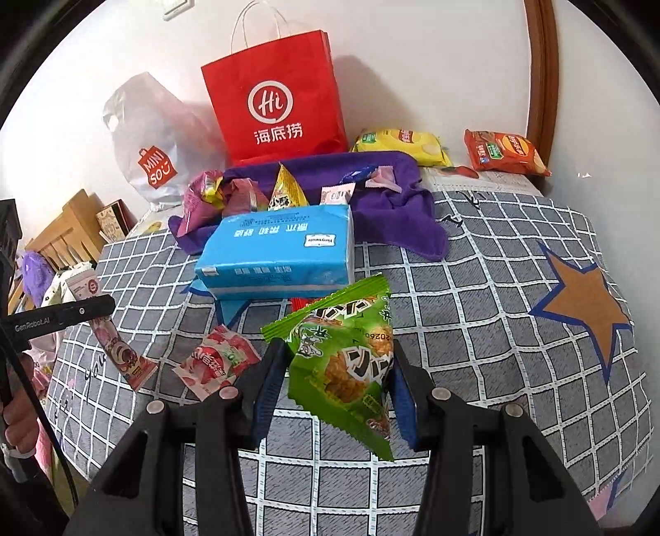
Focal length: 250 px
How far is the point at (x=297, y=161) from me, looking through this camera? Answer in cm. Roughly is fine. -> 43 cm
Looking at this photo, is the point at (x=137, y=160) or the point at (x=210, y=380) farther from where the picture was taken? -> the point at (x=137, y=160)
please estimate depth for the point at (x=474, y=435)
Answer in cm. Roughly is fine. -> 6 cm
